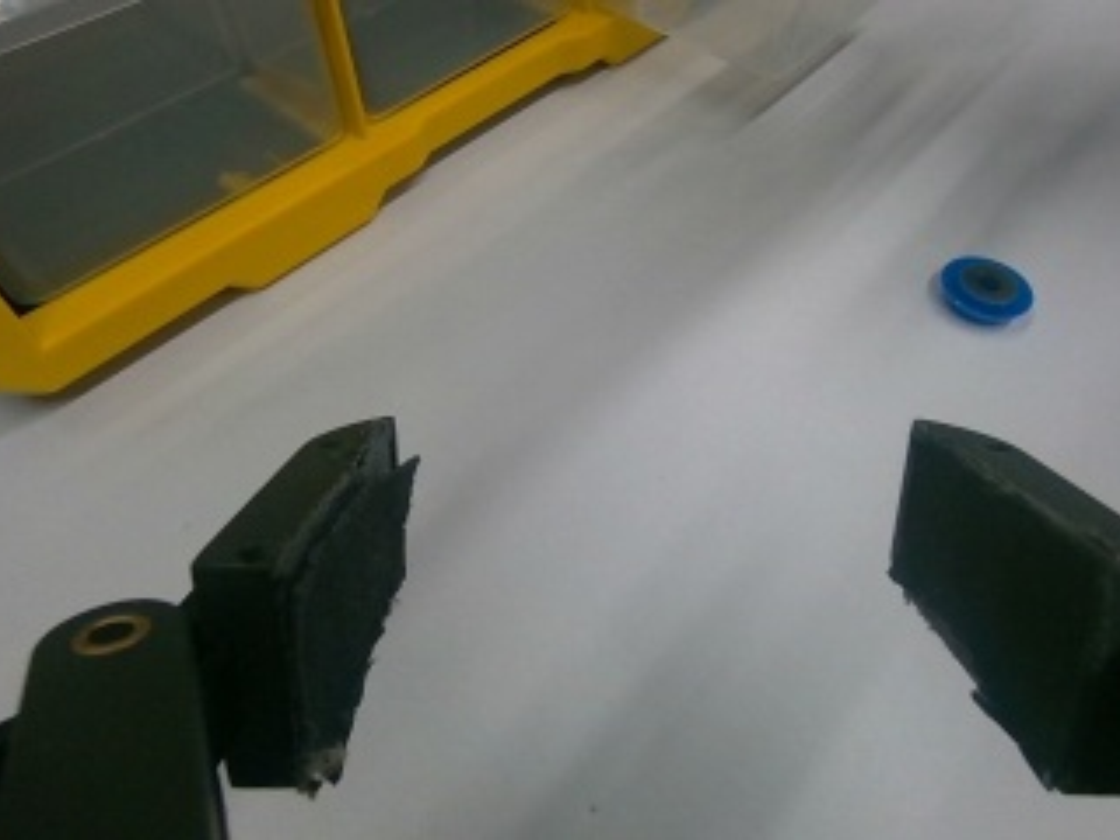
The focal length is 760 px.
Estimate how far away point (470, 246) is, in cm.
27.2
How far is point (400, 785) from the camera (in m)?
0.168
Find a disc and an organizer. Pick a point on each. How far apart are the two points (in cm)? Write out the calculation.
Disc: pixel (988, 292), depth ~ 25.0 cm
Organizer: pixel (194, 246), depth ~ 23.5 cm
Offset across the image ~ 25.5 cm
Depth offset = 25.0 - 23.5 = 1.5 cm
Straight-line distance = sqrt(offset across the image**2 + depth offset**2) = sqrt(25.5**2 + 1.5**2) = 25.5 cm
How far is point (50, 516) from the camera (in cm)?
20.7
